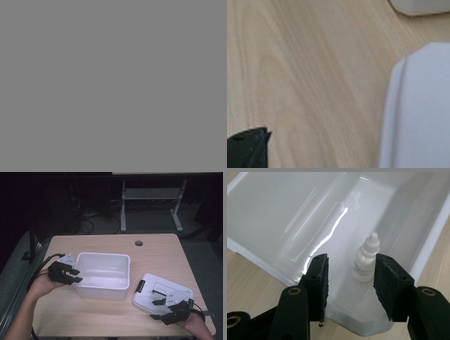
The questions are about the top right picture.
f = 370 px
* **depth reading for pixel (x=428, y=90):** 17 centimeters
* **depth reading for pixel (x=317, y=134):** 18 centimeters
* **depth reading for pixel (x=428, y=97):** 16 centimeters
